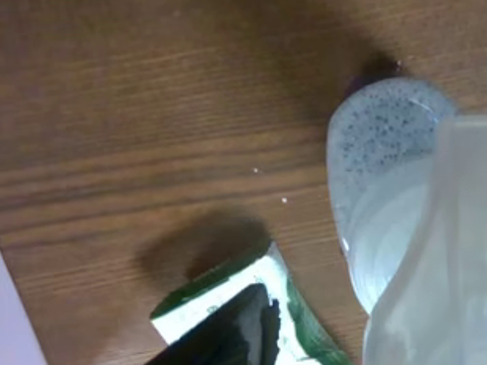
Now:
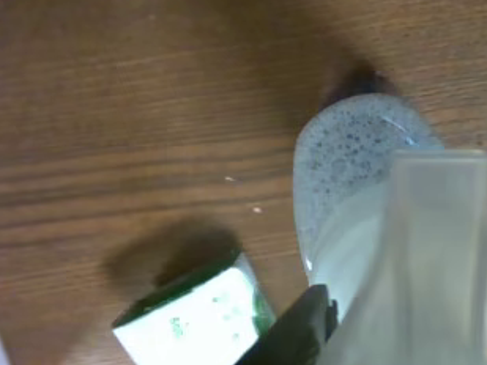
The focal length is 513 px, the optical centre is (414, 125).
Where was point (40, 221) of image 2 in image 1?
[72, 218]
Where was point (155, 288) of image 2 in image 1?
[188, 280]
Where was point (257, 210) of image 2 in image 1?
[284, 200]
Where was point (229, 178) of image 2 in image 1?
[256, 170]
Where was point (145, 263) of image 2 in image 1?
[176, 256]
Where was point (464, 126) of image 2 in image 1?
[483, 112]
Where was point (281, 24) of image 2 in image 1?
[303, 17]
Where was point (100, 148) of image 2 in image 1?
[129, 145]
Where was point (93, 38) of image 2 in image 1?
[120, 37]
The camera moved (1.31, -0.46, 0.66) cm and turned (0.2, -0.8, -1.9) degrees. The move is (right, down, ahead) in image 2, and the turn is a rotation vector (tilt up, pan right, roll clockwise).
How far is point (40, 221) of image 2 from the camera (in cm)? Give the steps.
Same point in image 1: (72, 218)
Lens distortion: too large to triangulate
Depth ~ 22.3 cm
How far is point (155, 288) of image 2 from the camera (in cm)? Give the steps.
Same point in image 1: (188, 280)
Lens distortion: small
Corrected for the turn = (188, 280) rotated by (-0.2, 0.8, 1.9) degrees = (191, 274)
Parallax in x = 191 - 155 = 36 px
Pixels from centre = 191 - 414 = -223 px
Depth = (focal length * move right - pixels from centre * move ahead) / parallax = (513 * 1.31 - (-223) * 0.66) / 36 = (672.03 - (-147.18)) / 36 = 819.21 / 36 = 22.8 cm
